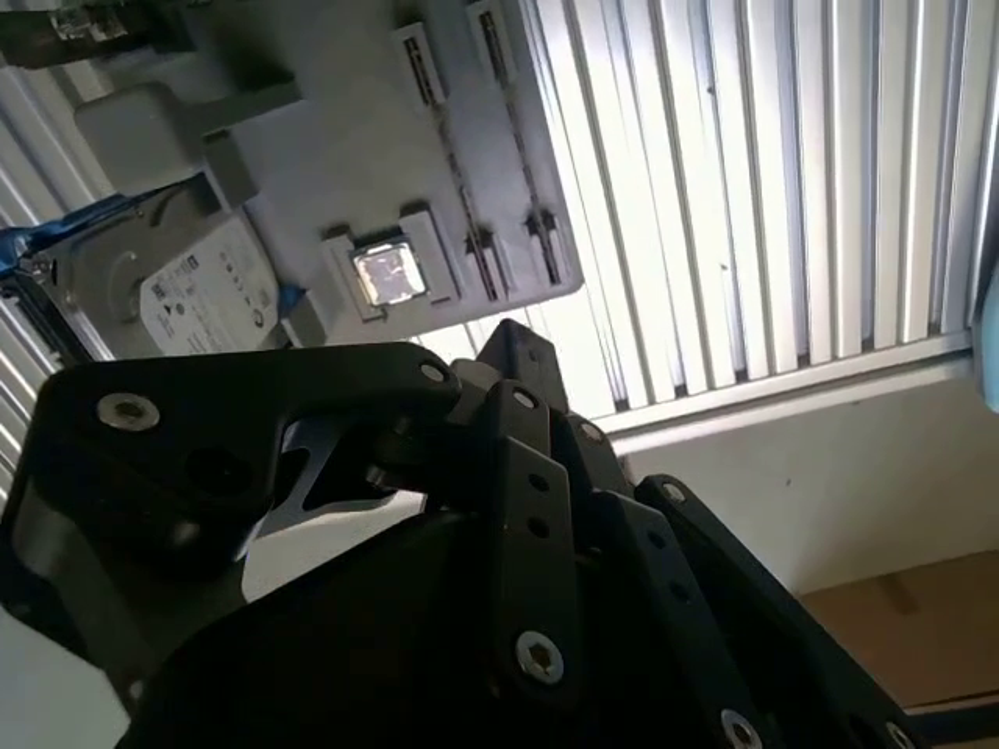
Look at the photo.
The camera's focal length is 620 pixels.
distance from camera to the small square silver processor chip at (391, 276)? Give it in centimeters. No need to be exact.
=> The small square silver processor chip at (391, 276) sits about 35 cm away.
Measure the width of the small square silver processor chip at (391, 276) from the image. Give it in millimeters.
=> Close to 35 mm.
